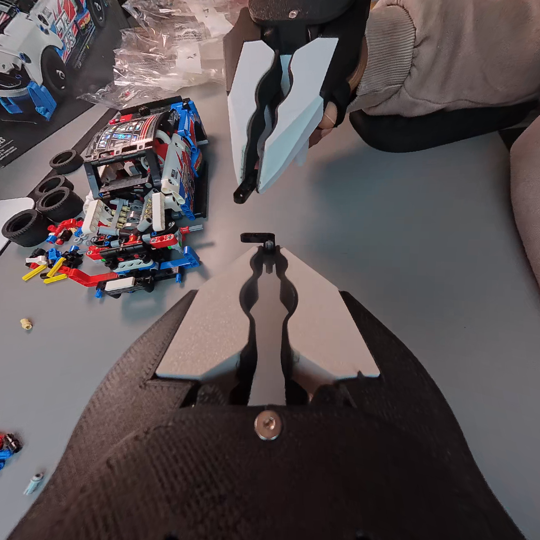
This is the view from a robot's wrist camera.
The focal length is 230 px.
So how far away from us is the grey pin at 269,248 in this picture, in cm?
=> 14.3
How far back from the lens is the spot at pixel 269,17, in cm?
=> 14.8
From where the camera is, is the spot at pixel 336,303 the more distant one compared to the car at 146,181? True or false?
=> false
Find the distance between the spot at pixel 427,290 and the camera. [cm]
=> 17.6
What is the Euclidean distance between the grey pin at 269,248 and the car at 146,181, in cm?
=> 15.9
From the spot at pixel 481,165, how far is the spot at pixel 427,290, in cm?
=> 16.2
